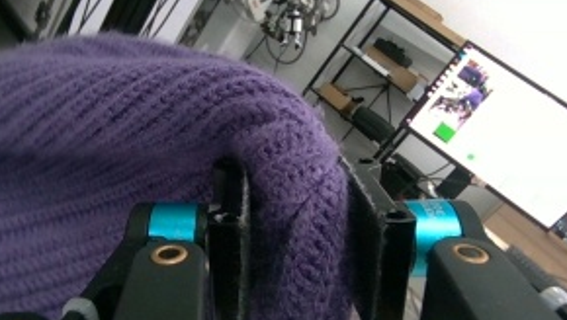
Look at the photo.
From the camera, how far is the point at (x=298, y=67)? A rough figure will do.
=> 134 inches
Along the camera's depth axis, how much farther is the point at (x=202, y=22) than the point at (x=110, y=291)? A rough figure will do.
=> 116 inches
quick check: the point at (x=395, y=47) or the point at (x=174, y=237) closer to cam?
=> The point at (x=174, y=237)
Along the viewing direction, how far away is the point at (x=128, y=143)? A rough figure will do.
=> 4 inches
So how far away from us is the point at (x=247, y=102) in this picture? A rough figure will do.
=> 4 inches
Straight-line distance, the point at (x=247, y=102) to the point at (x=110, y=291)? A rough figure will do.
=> 2 inches
